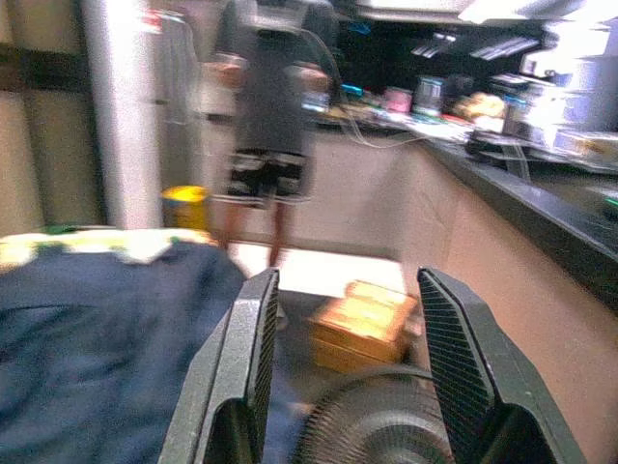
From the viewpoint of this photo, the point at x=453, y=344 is 8.4 centimeters away.
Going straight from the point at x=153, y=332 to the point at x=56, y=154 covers 76.0 centimeters.
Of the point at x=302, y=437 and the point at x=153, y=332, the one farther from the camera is the point at x=302, y=437.
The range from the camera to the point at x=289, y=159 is 125.2 centimeters.
